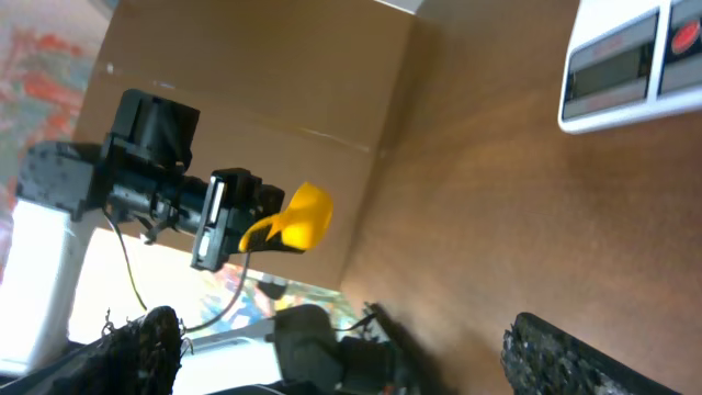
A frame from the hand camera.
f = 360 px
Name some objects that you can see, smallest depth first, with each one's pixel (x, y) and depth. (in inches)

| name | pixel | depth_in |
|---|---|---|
| white digital kitchen scale | [627, 61] | 8.5 |
| brown cardboard box | [290, 93] | 38.0 |

